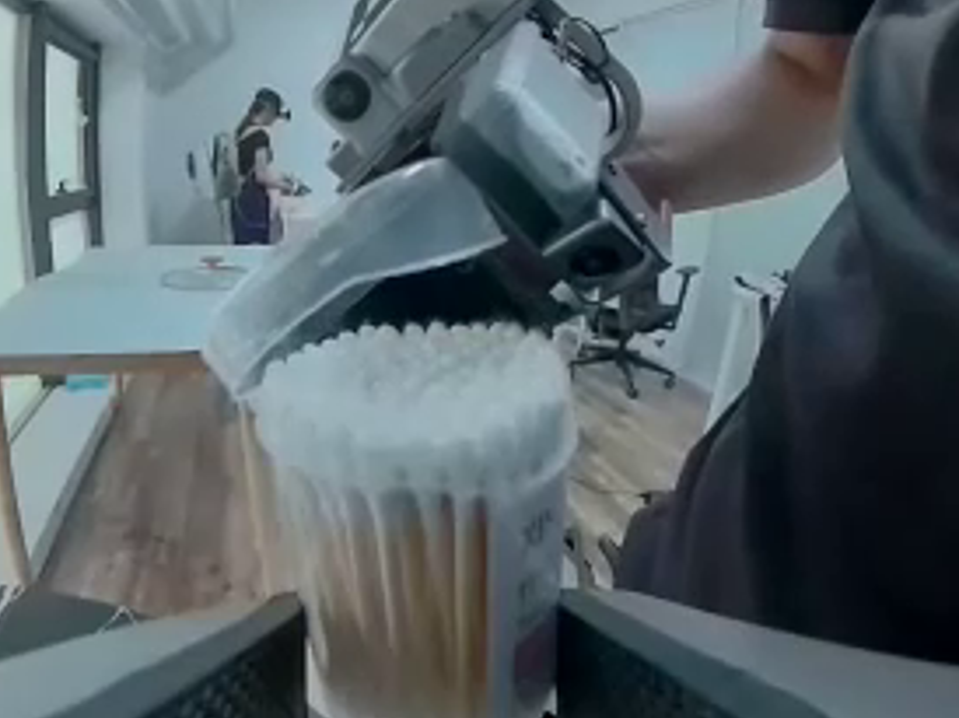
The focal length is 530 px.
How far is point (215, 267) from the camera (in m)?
1.669
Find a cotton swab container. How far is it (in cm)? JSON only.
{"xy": [418, 450], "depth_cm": 7.1}
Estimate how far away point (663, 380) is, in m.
3.103
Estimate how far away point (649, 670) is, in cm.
6.5
